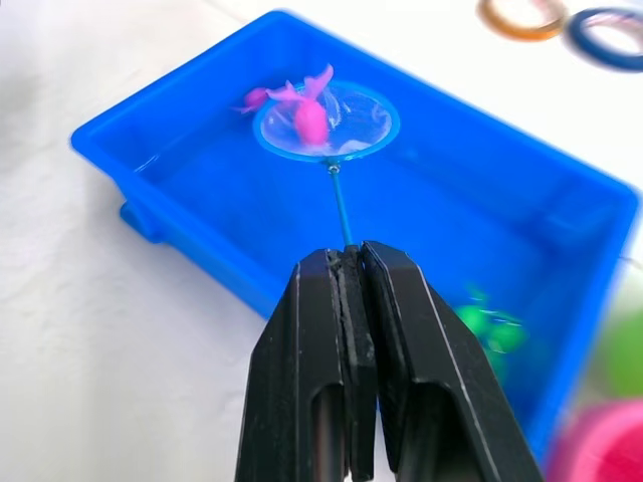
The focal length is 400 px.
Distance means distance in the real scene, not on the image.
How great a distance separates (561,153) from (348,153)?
162 millimetres

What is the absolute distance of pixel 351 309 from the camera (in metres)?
0.07

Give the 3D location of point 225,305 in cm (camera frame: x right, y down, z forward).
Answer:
(-6.4, 4.7, 26.7)

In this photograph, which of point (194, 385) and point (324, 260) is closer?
point (324, 260)

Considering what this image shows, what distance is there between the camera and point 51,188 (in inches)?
12.08

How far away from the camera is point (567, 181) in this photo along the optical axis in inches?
10.41

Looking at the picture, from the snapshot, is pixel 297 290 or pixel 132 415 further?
pixel 132 415

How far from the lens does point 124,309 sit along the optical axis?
26.1 cm

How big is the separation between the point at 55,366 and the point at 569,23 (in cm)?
65.4

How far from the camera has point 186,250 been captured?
0.895 feet

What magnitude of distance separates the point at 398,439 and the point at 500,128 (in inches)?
10.19

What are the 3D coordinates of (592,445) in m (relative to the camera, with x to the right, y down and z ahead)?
(0.120, 0.093, 0.173)

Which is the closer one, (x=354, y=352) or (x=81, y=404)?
(x=354, y=352)

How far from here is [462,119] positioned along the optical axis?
0.923 feet

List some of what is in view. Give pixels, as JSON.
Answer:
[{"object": "net", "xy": [324, 124]}]

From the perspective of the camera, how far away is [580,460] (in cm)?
16.9

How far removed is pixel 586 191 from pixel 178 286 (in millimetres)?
283

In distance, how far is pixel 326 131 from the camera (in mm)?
203
